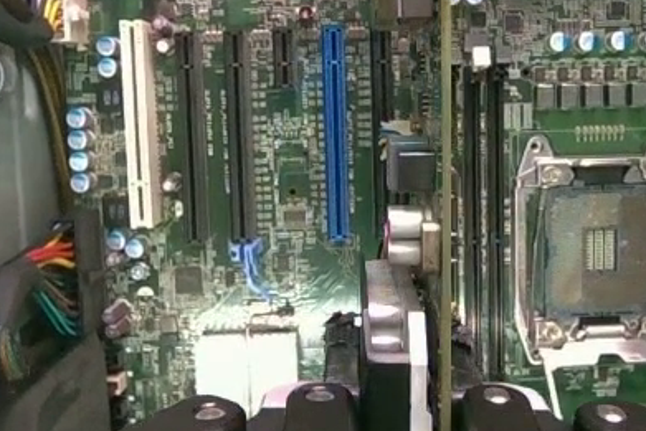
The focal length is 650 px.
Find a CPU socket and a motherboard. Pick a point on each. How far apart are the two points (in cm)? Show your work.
CPU socket: at (598, 245), depth: about 28.7 cm
Motherboard: at (613, 22), depth: about 28.1 cm
Gap in the image plane: about 9.8 cm
Depth gap = 28.7 - 28.1 = 0.6 cm
Distance = sqrt(gap in the image plane^2 + depth gap^2) = sqrt(9.8^2 + 0.6^2) = 9.8 cm
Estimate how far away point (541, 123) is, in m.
0.283
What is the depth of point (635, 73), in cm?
28.1
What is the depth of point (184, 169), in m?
0.277
